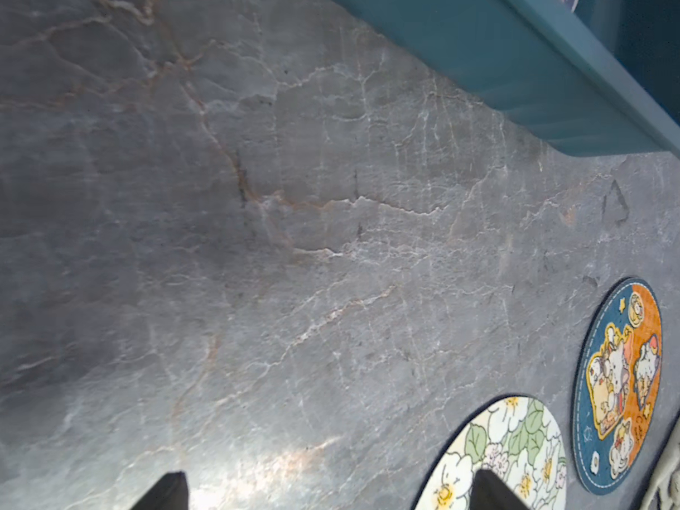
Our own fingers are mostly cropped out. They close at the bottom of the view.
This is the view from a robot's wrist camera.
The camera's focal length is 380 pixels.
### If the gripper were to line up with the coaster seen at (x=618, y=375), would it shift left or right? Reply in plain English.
The coaster seen at (x=618, y=375) lies to the gripper's right.

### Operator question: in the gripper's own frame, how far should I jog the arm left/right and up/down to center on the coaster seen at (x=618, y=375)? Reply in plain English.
To center the coaster seen at (x=618, y=375) on the tool axis, the gripper moves 256 mm to the right and 123 mm down.

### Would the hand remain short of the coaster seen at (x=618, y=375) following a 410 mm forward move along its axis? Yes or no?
no

